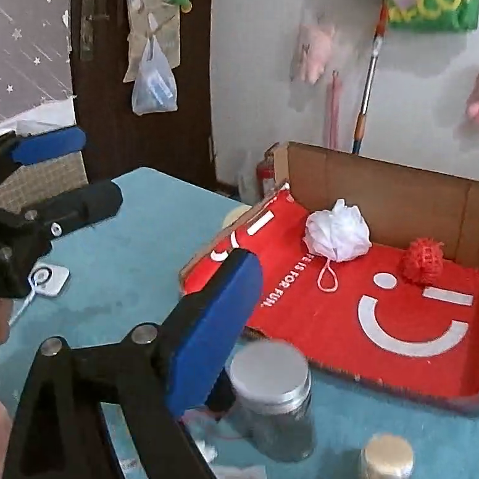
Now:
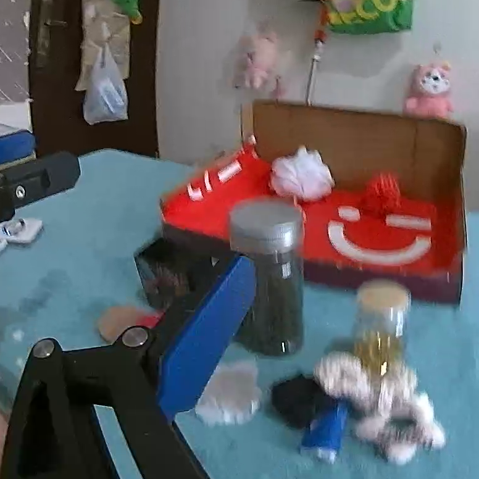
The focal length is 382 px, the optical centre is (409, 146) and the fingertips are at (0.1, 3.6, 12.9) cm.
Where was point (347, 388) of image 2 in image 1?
out of view
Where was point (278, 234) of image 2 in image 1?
[285, 400]
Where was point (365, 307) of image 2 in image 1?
[367, 466]
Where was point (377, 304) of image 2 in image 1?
[383, 461]
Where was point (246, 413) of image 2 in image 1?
out of view
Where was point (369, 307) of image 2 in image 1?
[371, 467]
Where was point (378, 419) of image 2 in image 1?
out of view
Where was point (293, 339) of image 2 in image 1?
[304, 450]
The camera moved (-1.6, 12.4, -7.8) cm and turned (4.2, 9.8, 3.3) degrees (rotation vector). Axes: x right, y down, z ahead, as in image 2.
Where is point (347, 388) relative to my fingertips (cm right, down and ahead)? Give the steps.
Match in image 1: out of view, so can't triangulate
Depth ≈ 20.6 cm
Right of the camera ≈ -3.9 cm
Down from the camera ≈ 15.4 cm
Offset = (right, down, depth) − fingertips = (-3.9, 15.4, 20.6) − (0.1, 3.6, 12.9) = (-4.0, 11.8, 7.7) cm
Between the fingers? no
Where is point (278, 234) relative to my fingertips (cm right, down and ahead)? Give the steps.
Match in image 1: (285, 400)
Lens distortion: too large to triangulate
Depth ≈ 24.8 cm
Right of the camera ≈ -9.1 cm
Down from the camera ≈ 6.1 cm
Offset = (right, down, depth) − fingertips = (-9.1, 6.1, 24.8) − (0.1, 3.6, 12.9) = (-9.2, 2.5, 11.9) cm
Between the fingers? no
